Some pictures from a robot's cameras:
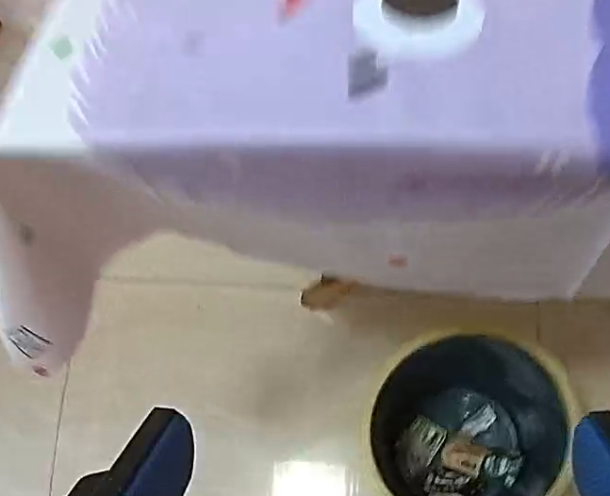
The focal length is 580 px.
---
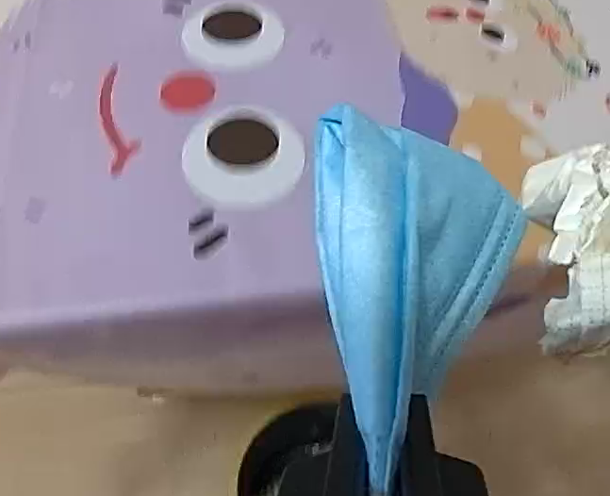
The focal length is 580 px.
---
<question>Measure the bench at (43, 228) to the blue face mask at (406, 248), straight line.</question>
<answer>About 228 mm</answer>
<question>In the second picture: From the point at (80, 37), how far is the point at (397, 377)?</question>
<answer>About 340 mm</answer>
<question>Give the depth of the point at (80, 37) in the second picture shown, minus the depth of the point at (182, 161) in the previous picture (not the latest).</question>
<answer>81 mm</answer>
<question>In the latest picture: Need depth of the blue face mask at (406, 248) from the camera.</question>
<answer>About 116 mm</answer>
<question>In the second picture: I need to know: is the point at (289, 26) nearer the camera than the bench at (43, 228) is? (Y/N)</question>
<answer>N</answer>
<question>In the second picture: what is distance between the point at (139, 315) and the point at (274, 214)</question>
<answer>About 84 mm</answer>
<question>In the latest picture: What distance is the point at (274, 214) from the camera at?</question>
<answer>About 296 mm</answer>
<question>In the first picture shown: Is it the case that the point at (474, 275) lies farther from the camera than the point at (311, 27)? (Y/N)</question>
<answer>Y</answer>
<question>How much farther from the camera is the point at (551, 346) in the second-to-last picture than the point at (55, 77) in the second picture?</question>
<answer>493 mm</answer>
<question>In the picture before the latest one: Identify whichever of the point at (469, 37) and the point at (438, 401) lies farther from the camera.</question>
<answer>The point at (438, 401)</answer>
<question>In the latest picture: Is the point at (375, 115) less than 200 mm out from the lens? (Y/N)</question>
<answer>N</answer>
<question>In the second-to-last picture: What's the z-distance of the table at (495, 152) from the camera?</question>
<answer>About 236 mm</answer>
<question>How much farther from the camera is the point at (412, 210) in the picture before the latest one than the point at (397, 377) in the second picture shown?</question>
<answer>167 mm</answer>
